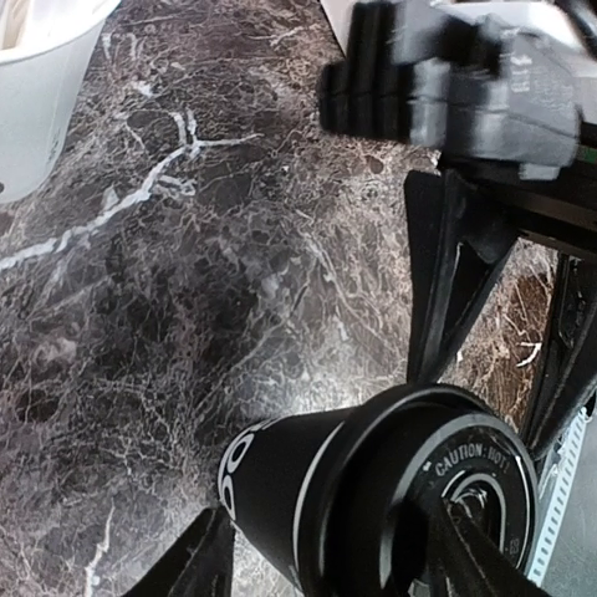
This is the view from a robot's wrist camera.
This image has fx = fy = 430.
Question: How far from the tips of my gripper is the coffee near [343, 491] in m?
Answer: Approx. 0.009 meters

